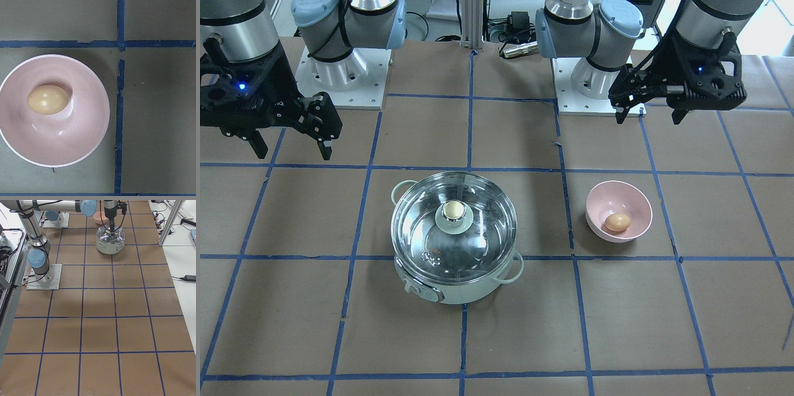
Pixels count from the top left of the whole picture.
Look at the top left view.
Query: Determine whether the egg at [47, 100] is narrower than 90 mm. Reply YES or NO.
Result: YES
